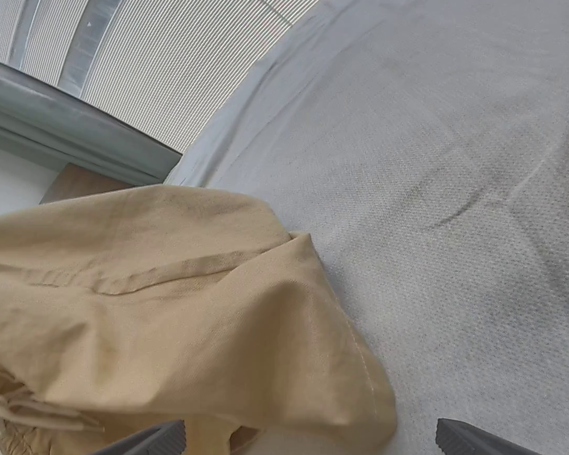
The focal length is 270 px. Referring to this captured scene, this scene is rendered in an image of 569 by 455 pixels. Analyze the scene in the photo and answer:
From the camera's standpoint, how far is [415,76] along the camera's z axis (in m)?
0.196

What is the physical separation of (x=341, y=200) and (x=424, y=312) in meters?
0.105

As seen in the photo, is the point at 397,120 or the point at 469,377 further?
the point at 397,120

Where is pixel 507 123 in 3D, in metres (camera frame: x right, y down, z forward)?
(0.116, -0.063, 0.117)

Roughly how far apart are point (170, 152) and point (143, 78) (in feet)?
1.115

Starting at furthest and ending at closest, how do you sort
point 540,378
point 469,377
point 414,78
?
point 414,78 → point 469,377 → point 540,378

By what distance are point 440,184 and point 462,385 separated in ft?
0.336

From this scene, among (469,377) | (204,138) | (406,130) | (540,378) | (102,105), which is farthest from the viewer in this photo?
(102,105)

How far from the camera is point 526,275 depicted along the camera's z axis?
82 millimetres

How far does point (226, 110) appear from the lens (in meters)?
0.821

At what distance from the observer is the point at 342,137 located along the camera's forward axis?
233 millimetres

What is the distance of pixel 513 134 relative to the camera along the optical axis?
111 mm

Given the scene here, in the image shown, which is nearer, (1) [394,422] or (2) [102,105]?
(1) [394,422]

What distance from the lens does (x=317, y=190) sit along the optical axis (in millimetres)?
224

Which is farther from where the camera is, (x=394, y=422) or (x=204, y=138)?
(x=204, y=138)

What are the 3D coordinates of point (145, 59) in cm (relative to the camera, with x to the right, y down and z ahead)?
(-56.3, -70.2, 98.9)

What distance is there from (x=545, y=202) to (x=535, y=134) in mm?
41

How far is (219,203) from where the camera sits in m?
0.198

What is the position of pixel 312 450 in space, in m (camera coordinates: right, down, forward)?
(0.014, 0.122, 0.117)

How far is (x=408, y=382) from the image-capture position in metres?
0.100

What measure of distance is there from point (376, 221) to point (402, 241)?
0.98 inches

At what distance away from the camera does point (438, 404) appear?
85 mm

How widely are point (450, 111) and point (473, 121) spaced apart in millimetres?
21
